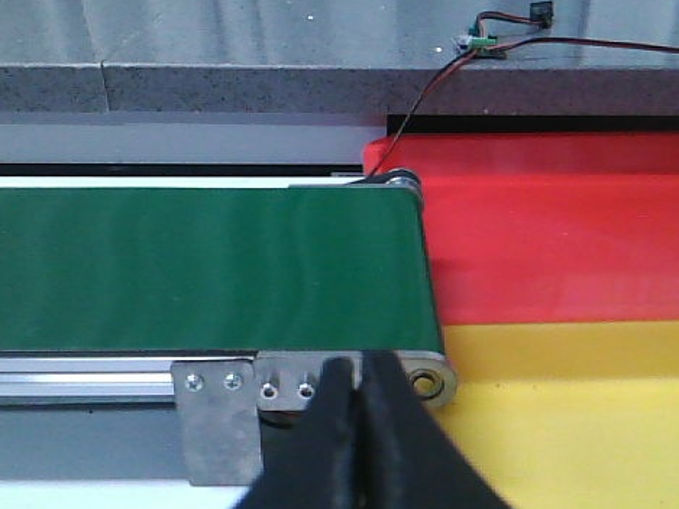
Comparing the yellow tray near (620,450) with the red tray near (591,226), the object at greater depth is the red tray.
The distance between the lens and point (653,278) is 45.0 cm.
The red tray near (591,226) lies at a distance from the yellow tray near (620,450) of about 21.4 cm.
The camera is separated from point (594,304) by 42.6 cm.
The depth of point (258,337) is 29.8 cm.
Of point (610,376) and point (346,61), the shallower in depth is point (610,376).
